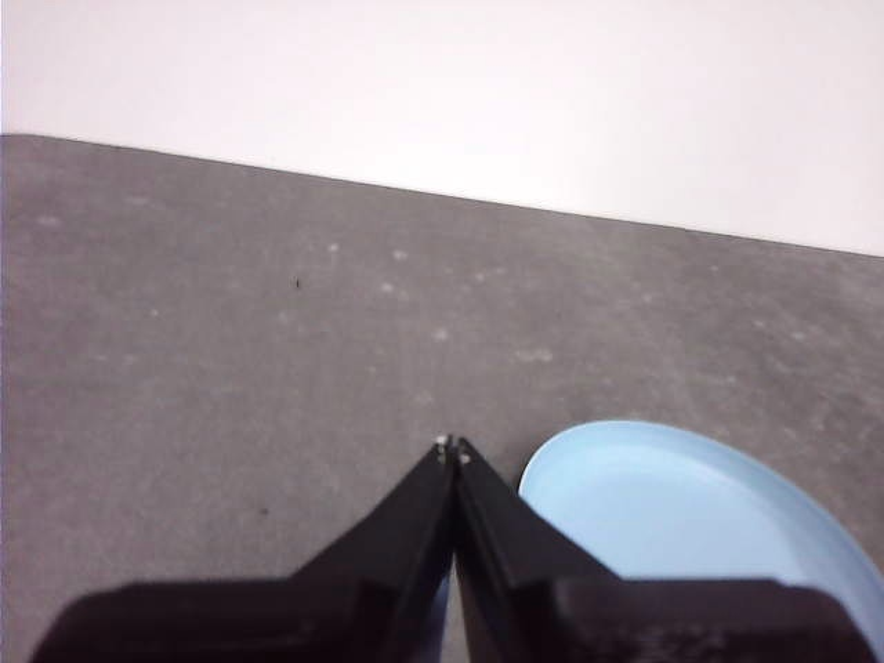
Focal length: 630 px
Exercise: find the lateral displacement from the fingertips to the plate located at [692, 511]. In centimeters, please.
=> right 14.5
